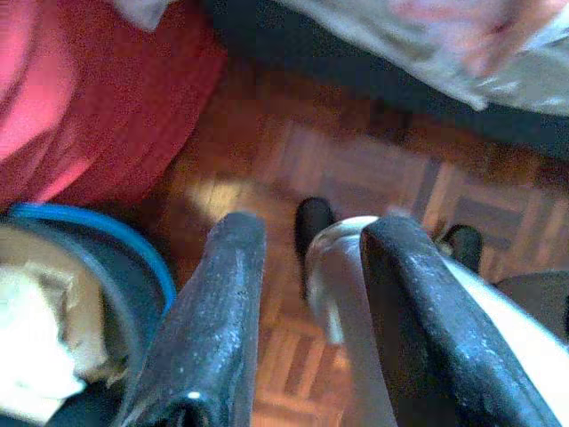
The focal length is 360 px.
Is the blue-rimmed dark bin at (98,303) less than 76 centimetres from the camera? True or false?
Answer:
True.
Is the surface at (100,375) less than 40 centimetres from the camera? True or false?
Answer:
False.
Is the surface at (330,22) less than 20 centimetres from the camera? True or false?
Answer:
False.
